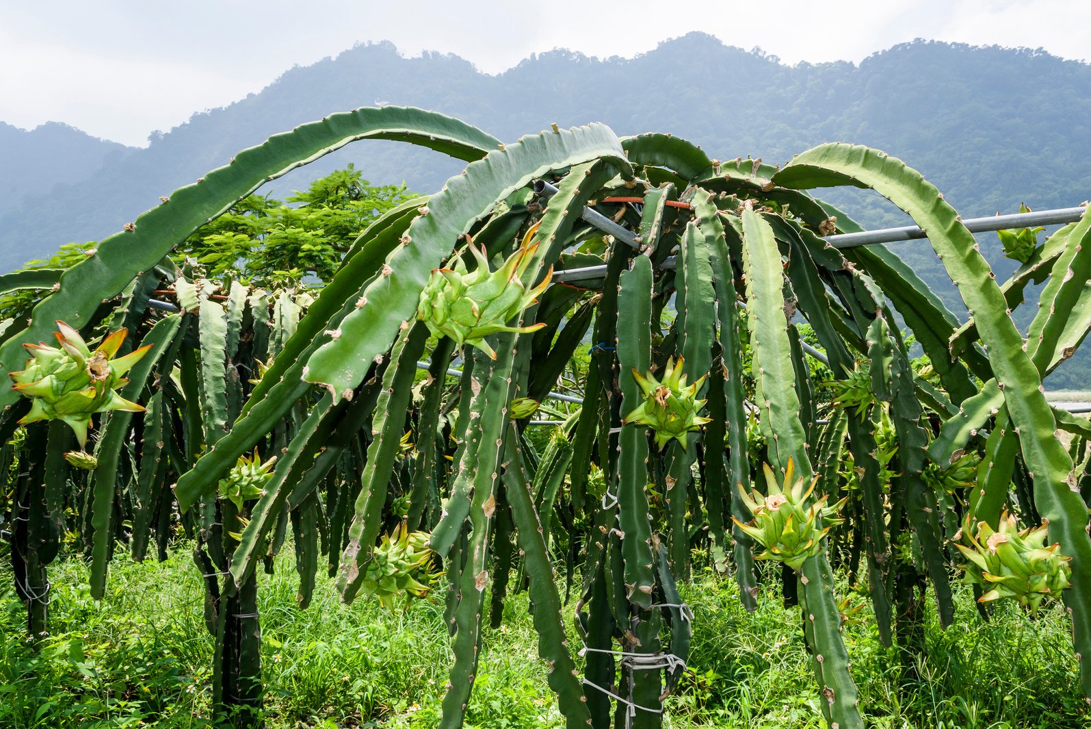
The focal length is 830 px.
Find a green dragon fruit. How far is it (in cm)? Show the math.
Position in the image: (75, 379)
Edges: (21, 394), (150, 347)
Apparent size = √((150 − 21)² + (394 − 347)²) = 137 px
Real size ≈ 12.6 cm
Depth = focal length × real size ÷ apparent size = 830 × 12.6 ÷ 137 = 76.3 cm
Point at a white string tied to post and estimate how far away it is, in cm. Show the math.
Position in the image: (623, 701)
Edges: (584, 679), (661, 712)
Apparent size = √((661 − 584)² + (712 − 679)²) = 84 px
Real size ≈ 11.7 cm
Depth = focal length × real size ÷ apparent size = 830 × 11.7 ÷ 84 = 115.6 cm
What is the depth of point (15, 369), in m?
0.75
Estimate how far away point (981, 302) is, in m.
1.01
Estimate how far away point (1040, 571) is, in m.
0.83
